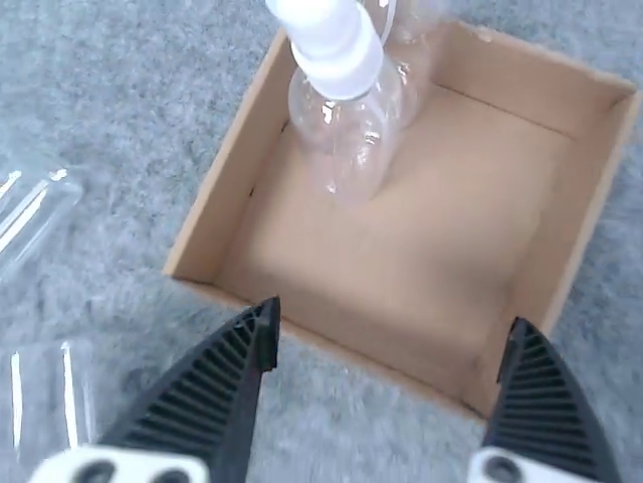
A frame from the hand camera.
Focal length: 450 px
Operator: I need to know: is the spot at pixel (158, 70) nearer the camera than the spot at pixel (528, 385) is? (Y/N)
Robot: N
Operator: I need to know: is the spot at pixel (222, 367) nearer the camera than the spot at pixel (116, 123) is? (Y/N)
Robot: Y
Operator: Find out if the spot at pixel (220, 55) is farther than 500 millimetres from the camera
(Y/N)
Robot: N
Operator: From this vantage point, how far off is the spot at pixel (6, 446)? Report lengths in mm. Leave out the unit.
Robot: 232
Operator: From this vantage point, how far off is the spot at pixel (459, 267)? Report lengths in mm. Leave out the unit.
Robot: 238
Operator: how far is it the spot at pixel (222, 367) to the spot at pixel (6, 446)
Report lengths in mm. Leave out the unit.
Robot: 208
